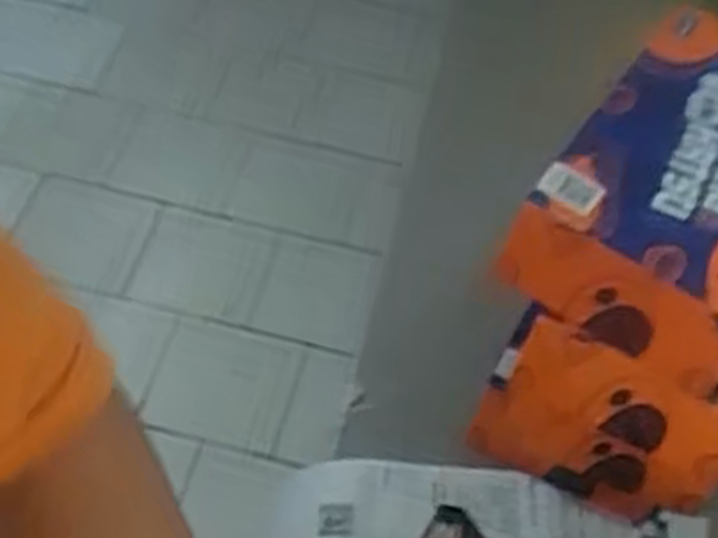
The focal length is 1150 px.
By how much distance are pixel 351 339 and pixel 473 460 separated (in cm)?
111.4

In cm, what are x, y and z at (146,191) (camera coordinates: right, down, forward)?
(-37.0, -13.5, 200.7)

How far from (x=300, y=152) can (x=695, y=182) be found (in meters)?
1.524

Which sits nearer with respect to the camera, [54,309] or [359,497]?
[54,309]

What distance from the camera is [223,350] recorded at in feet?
5.944

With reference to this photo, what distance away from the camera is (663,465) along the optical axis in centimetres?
55.8

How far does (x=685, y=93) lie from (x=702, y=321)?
12.9cm

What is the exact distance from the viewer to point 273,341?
1.795 m

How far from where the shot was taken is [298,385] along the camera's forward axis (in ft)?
5.865

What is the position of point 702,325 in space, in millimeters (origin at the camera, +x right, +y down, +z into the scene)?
(143, 23, 483)

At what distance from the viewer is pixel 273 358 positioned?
179.1 centimetres

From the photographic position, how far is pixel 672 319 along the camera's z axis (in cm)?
49.2

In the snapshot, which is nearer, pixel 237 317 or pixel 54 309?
pixel 54 309

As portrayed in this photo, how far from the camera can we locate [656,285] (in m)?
0.484

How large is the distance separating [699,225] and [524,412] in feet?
0.458

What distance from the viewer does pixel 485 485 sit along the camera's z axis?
655 millimetres

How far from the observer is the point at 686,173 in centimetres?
52.2

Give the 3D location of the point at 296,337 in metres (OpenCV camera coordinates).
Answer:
(-0.098, 0.107, 1.796)

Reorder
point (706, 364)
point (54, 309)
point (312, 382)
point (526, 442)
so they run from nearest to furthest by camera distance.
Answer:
point (54, 309)
point (706, 364)
point (526, 442)
point (312, 382)

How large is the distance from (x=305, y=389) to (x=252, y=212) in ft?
1.138

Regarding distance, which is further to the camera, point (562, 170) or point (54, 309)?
point (562, 170)

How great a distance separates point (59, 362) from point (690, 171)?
0.293 meters

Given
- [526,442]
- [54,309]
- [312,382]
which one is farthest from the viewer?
[312,382]
